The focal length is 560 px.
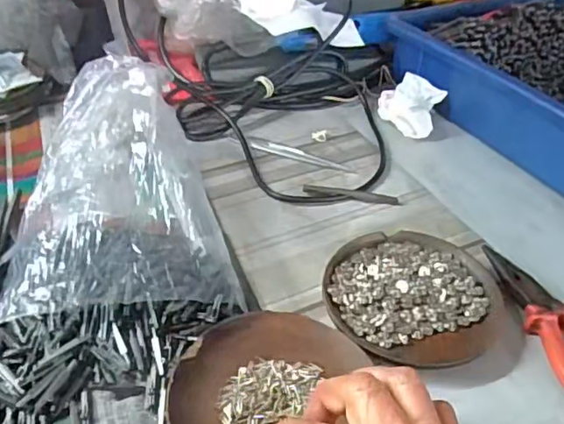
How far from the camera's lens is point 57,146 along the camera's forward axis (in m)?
0.413

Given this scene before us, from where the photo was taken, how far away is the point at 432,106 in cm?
56.6

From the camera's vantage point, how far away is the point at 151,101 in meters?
0.419

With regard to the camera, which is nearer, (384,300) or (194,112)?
(384,300)

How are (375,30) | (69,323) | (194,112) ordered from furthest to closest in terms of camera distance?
(375,30)
(194,112)
(69,323)

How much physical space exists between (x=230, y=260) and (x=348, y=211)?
0.361 ft

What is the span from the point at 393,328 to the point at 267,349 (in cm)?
8.0

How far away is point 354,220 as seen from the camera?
1.464ft

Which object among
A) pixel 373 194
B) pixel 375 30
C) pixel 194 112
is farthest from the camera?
pixel 375 30

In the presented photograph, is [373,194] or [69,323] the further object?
[373,194]

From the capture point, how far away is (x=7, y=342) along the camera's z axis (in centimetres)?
32.6

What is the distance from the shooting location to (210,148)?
524 millimetres

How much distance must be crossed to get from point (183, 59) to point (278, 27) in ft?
0.494

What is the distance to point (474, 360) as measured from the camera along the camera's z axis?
0.340 metres

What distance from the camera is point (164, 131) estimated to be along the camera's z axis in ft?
1.349

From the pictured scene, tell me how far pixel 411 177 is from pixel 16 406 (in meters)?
0.352

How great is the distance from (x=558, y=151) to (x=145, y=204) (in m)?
0.341

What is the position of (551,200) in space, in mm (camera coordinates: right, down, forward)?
(231, -10, 478)

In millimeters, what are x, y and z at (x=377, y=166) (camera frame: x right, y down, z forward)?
(87, -42, 506)

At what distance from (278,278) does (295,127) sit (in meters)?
0.206

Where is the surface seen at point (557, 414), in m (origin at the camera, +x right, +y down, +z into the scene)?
(0.158, 0.117, 0.320)

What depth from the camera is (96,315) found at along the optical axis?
0.338 m

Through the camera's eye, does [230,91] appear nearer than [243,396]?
No
